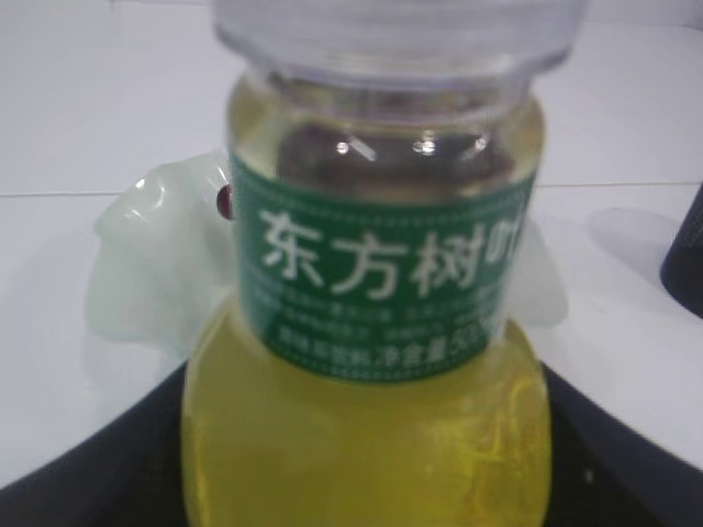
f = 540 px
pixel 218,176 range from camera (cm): 32.1
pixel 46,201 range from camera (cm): 36.9
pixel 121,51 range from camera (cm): 63.9
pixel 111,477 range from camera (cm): 7.3
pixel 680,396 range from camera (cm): 26.8
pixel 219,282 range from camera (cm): 30.6
